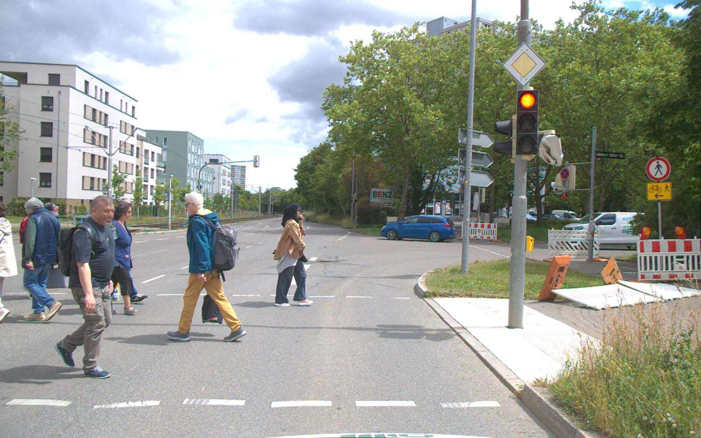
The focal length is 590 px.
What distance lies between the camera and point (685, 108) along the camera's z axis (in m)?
15.7

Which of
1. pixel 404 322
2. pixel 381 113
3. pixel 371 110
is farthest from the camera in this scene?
pixel 381 113

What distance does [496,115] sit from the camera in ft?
152

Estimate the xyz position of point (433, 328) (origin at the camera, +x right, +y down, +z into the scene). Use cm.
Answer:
(104, 146, 799)

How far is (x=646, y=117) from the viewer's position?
53.2ft

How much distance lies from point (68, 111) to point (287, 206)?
6978 centimetres

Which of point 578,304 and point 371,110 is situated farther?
point 371,110

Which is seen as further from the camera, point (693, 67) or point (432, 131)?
point (432, 131)

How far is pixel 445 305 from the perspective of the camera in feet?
32.7

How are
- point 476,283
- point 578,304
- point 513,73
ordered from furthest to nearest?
point 476,283, point 578,304, point 513,73

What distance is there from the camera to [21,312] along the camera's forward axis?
760cm

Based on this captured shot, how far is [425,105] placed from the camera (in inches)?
1865

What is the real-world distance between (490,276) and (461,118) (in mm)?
35109

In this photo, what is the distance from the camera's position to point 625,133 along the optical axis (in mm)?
17162

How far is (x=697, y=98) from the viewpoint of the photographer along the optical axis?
1660cm

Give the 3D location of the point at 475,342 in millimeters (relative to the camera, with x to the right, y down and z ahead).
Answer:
(1440, 1462, 7118)

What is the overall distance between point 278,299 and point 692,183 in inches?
600

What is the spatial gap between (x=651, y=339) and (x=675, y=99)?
13572 millimetres

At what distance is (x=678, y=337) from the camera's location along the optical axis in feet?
15.1

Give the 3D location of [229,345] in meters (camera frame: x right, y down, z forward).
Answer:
(-1.50, 1.47, 7.01)

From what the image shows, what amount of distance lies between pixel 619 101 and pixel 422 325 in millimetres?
26969

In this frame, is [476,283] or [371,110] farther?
[371,110]

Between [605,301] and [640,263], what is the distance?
33.2 ft
